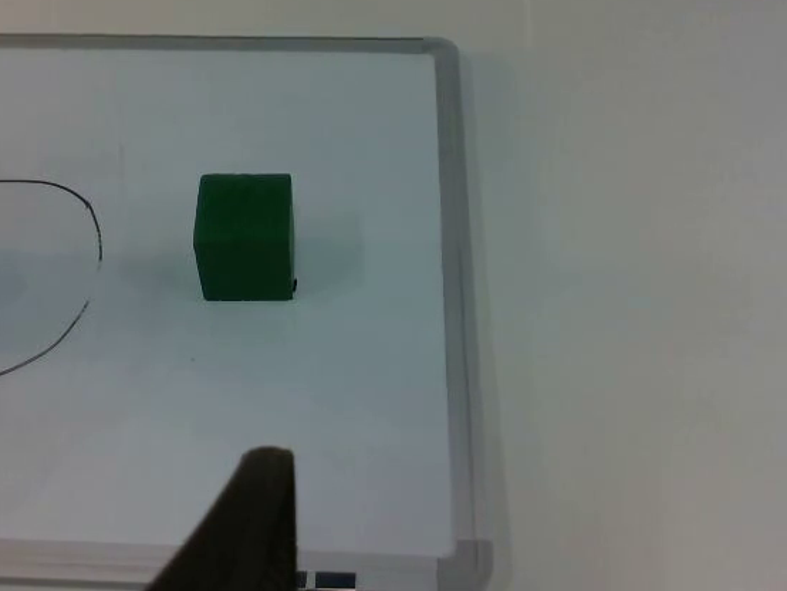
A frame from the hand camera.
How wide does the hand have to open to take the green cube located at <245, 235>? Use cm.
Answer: Best guess: 4.9 centimetres.
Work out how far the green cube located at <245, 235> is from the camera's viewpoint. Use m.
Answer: 0.430 metres or so.
